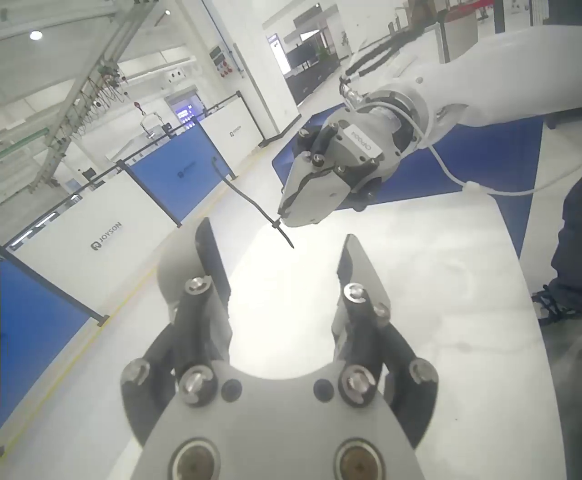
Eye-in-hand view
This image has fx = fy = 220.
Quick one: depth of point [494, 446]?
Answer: 0.2 m
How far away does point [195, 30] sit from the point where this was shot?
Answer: 3.5 m
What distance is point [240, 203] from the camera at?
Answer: 3.0 m
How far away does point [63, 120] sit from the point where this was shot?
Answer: 3.7 m
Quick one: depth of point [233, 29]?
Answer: 3.4 m
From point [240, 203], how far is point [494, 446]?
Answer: 3.0 m
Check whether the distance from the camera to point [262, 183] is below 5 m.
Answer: yes
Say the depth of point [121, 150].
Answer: 4.2 m
